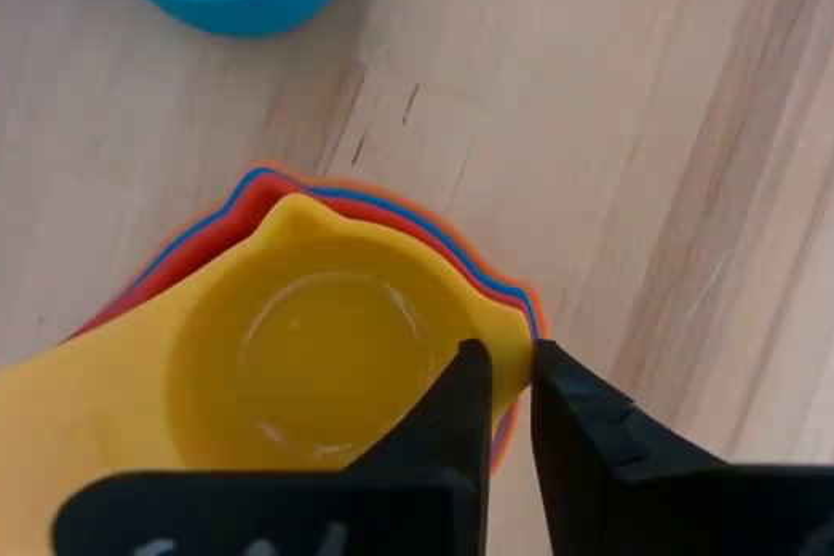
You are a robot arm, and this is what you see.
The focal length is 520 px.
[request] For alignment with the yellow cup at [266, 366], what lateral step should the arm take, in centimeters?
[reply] 5.9 left
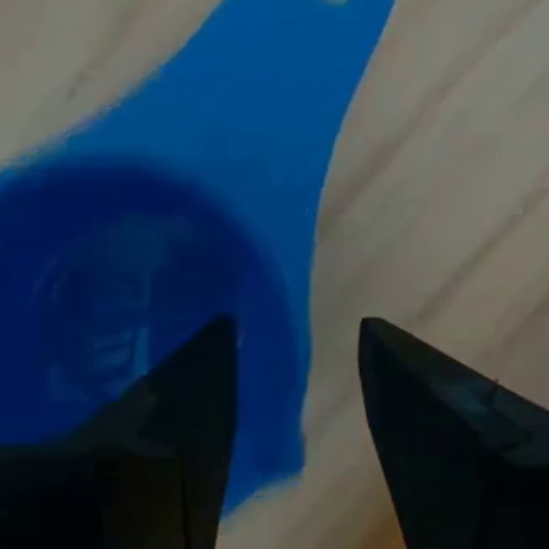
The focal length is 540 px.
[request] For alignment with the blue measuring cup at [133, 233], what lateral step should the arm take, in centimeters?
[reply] 4.3 left
